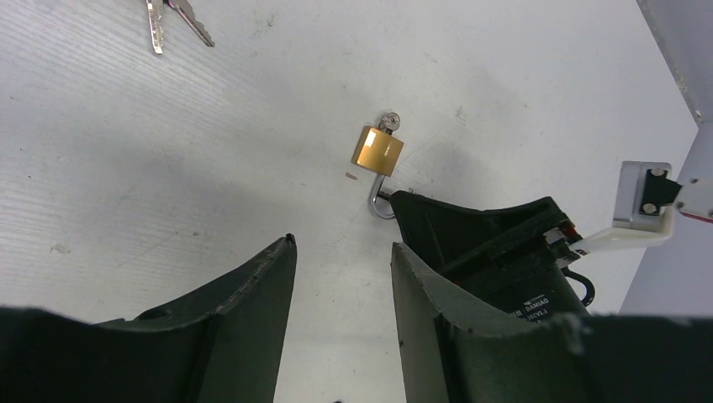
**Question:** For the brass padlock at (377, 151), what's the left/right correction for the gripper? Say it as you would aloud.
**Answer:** Two centimetres to the right.

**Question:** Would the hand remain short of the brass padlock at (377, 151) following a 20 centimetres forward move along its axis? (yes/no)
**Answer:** No.

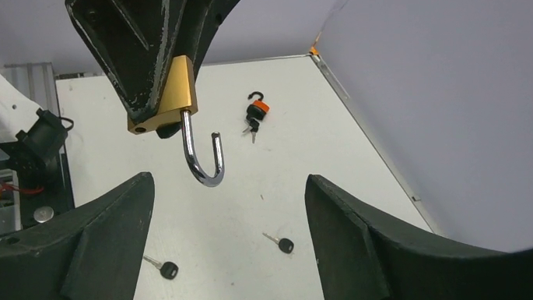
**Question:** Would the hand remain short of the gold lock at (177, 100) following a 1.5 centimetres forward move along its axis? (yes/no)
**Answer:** Yes.

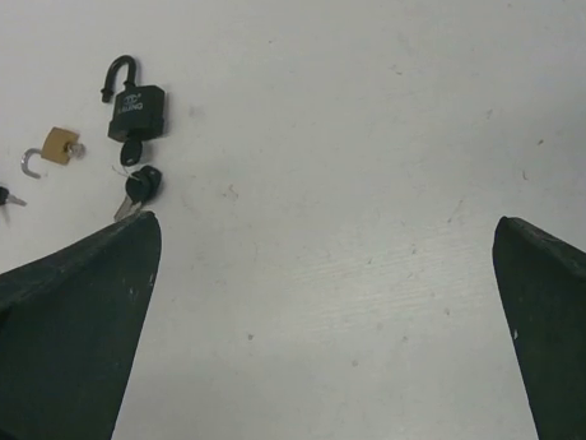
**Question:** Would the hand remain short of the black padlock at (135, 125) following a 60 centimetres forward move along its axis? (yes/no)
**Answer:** No.

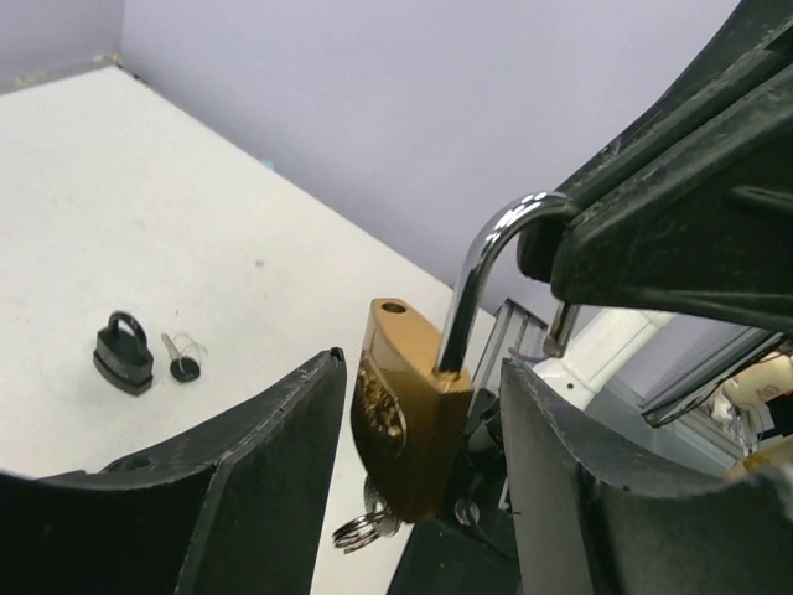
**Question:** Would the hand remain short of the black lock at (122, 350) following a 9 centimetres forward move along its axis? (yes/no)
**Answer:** Yes.

